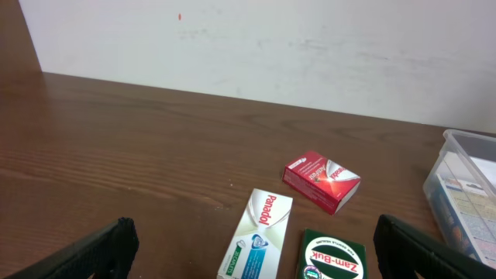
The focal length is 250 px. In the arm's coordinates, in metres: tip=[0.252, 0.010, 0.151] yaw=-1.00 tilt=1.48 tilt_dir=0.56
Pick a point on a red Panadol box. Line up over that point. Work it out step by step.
Red Panadol box: at (318, 177)
Spot straight below the gripper: below the picture
Offset right in the picture: about 0.111 m
Offset up in the picture: about 0.204 m
Picture right, in the arm's axes = (cos(yaw), sin(yaw)) = (cos(-1.00), sin(-1.00)) = (0.540, -0.841)
Picture up, in the arm's axes = (-sin(yaw), cos(yaw)) = (0.841, 0.540)
Move = offset right * picture right + offset up * picture up = 0.111 * (0.540, -0.841) + 0.204 * (0.841, 0.540) = (0.232, 0.017) m
Goal = tip + move = (0.252, 0.010) + (0.232, 0.017) = (0.484, 0.027) m
Length of the move = sqrt(0.232^2 + 0.017^2) = 0.233 m
Lined up before moving (within 0.02 m)? 0.233 >= 0.02, so no
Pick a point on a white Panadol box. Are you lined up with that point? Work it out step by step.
White Panadol box: at (250, 263)
Spot straight below the gripper: below the picture
Offset right in the picture: about 0.019 m
Offset up in the picture: about 0.074 m
Picture right, in the arm's axes = (cos(yaw), sin(yaw)) = (cos(-1.00), sin(-1.00)) = (0.540, -0.841)
Picture up, in the arm's axes = (-sin(yaw), cos(yaw)) = (0.841, 0.540)
Move = offset right * picture right + offset up * picture up = 0.019 * (0.540, -0.841) + 0.074 * (0.841, 0.540) = (0.072, 0.024) m
Goal = tip + move = (0.252, 0.010) + (0.072, 0.024) = (0.324, 0.034) m
Length of the move = sqrt(0.072^2 + 0.024^2) = 0.076 m
Lined up (within 0.02 m)? 0.076 >= 0.02, so no
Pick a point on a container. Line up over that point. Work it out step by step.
Container: at (460, 182)
Spot straight below the gripper: below the picture
Offset right in the picture: about 0.269 m
Offset up in the picture: about 0.169 m
Picture right, in the arm's axes = (cos(yaw), sin(yaw)) = (cos(-1.00), sin(-1.00)) = (0.540, -0.841)
Picture up, in the arm's axes = (-sin(yaw), cos(yaw)) = (0.841, 0.540)
Move = offset right * picture right + offset up * picture up = 0.269 * (0.540, -0.841) + 0.169 * (0.841, 0.540) = (0.287, -0.135) m
Goal = tip + move = (0.252, 0.010) + (0.287, -0.135) = (0.539, -0.125) m
Length of the move = sqrt(0.287^2 + (-0.135)^2) = 0.317 m
Lined up before moving (within 0.02 m)? 0.317 >= 0.02, so no
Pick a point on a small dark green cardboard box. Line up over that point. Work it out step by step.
Small dark green cardboard box: at (331, 255)
Spot straight below the gripper: below the picture
Offset right in the picture: about 0.101 m
Offset up in the picture: about 0.090 m
Picture right, in the arm's axes = (cos(yaw), sin(yaw)) = (cos(-1.00), sin(-1.00)) = (0.540, -0.841)
Picture up, in the arm's axes = (-sin(yaw), cos(yaw)) = (0.841, 0.540)
Move = offset right * picture right + offset up * picture up = 0.101 * (0.540, -0.841) + 0.090 * (0.841, 0.540) = (0.130, -0.036) m
Goal = tip + move = (0.252, 0.010) + (0.130, -0.036) = (0.382, -0.026) m
Length of the move = sqrt(0.130^2 + (-0.036)^2) = 0.135 m
Lined up before moving (within 0.02 m)? 0.135 >= 0.02, so no
